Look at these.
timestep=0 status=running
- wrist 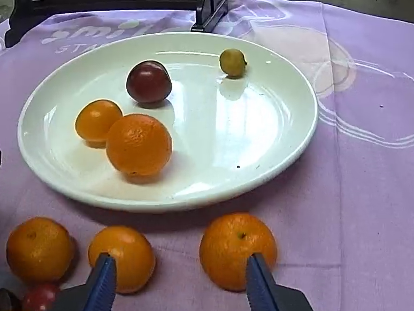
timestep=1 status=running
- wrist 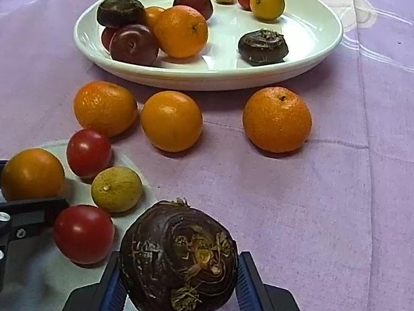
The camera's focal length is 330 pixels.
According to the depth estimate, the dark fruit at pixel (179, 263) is 4.0 inches from the camera.
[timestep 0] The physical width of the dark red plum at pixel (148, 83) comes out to 1.6 inches.
